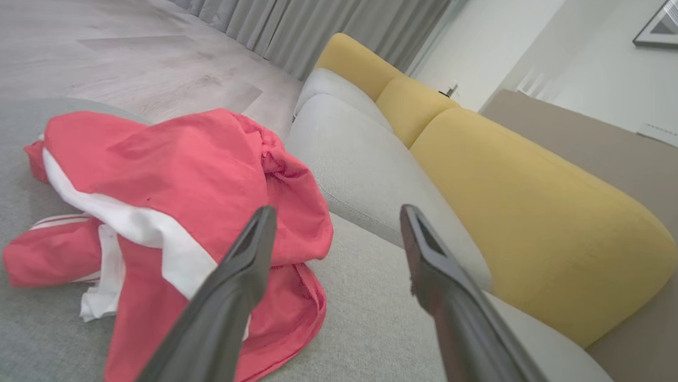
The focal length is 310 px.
[request] Given the garment near <179, 204> and the point at <172, 105>, return the one closer to the camera.
[reply] garment near <179, 204>
[request] Given the point at <4, 139> and the point at <58, 40>, return the one closer to the camera.
[reply] point at <4, 139>
[request] Given the point at <427, 83> and the point at <426, 47>, return the one closer to the camera.
[reply] point at <427, 83>
[request] Given the point at <256, 75> and the point at <240, 149>, return the one closer to the camera.
[reply] point at <240, 149>
[request] Kindly provide the distance between the garment near <179, 204> and the point at <427, 83>. I need it in m. Round it.
[reply] 3.0
